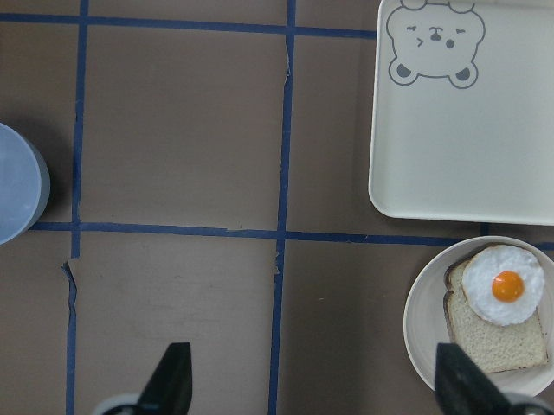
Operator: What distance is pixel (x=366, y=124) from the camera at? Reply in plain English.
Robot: About 47.1 cm.
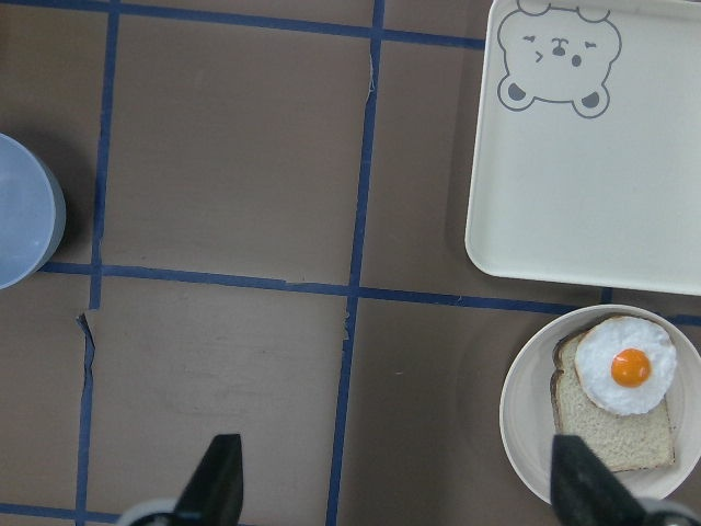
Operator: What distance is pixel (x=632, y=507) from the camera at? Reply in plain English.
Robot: About 11.0 cm.
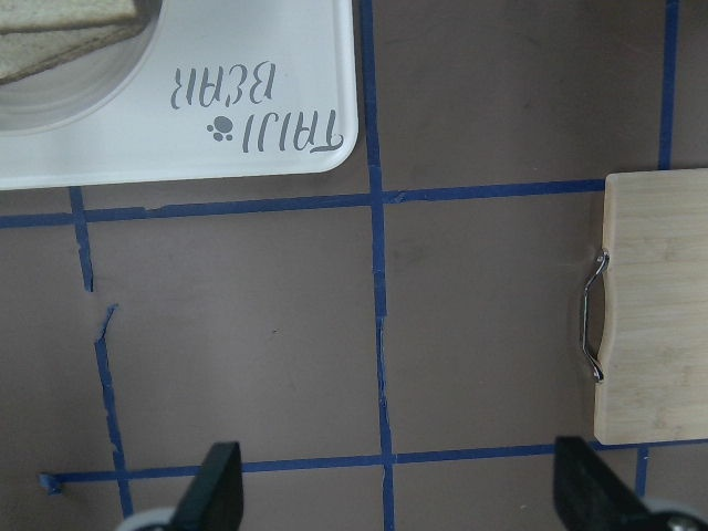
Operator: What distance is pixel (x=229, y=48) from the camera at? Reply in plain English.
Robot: About 39.8 cm.
